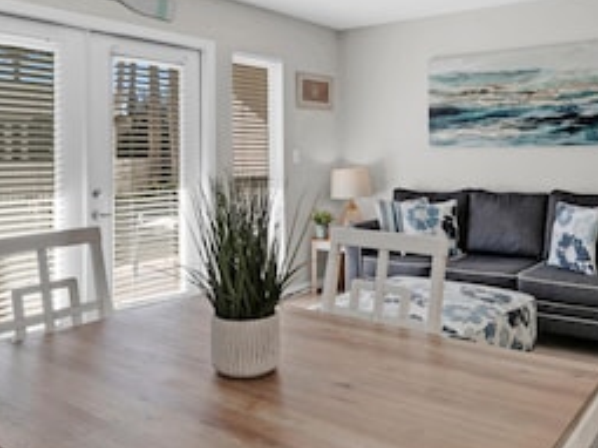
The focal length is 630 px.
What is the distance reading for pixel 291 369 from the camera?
138cm

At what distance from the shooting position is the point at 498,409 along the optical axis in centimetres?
112

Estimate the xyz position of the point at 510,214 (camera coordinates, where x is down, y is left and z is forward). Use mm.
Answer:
(-62, -1571, 4548)

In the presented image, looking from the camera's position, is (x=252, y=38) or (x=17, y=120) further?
(x=252, y=38)

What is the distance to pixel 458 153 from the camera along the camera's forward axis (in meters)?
5.10

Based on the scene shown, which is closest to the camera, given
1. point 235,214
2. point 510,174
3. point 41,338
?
point 235,214

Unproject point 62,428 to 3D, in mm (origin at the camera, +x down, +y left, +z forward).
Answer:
(357, 408, 1098)

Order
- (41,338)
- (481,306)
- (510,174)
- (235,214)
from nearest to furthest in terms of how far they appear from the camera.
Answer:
1. (235,214)
2. (41,338)
3. (481,306)
4. (510,174)

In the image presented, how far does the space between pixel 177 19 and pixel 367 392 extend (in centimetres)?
364

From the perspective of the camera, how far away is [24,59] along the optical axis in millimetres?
3565

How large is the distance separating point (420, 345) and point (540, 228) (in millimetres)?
3274

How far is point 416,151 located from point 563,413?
4.41 m

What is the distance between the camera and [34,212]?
362 cm

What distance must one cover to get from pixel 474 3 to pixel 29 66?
3.20m

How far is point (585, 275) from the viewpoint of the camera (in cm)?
380

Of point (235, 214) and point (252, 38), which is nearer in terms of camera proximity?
point (235, 214)

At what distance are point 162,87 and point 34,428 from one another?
11.4 feet

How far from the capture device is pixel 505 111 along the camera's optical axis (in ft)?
15.9

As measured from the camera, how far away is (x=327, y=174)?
18.5ft

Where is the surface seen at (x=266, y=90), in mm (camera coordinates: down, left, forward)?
(-1085, 252, 5192)

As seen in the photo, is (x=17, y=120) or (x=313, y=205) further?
(x=313, y=205)

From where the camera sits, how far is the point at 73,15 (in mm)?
3710

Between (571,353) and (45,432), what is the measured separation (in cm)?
346
